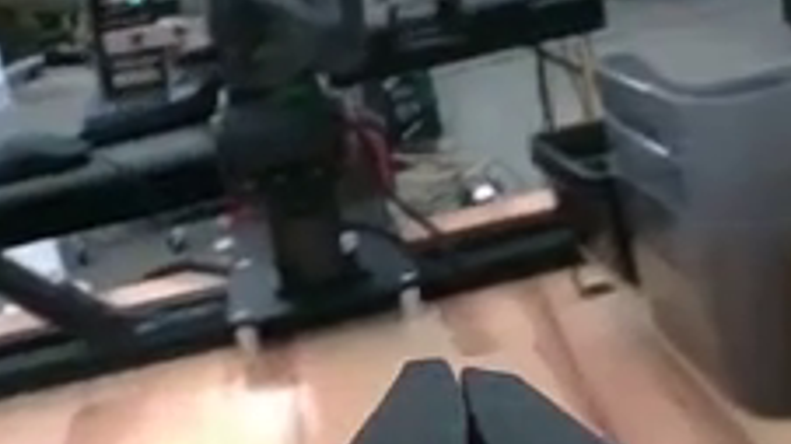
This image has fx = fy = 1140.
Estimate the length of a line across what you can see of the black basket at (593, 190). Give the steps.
Actual size ≈ 7.7 cm
Opposite edges: (565, 127), (594, 257)
Apparent size = √((594 − 565)² + (257 − 127)²) = 133 px
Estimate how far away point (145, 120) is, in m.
1.140
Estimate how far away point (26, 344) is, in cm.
76.5
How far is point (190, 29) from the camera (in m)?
0.560
